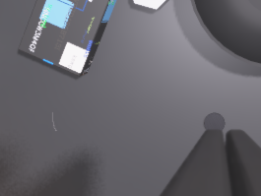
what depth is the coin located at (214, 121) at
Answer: Looks like 43.9 centimeters.
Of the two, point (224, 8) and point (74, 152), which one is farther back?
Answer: It would be point (74, 152).
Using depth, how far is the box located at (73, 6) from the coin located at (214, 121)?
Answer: Roughly 17.8 centimeters.
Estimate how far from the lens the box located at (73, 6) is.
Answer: The depth is 42.7 centimeters.
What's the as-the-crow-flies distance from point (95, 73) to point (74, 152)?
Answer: ~8.6 centimeters
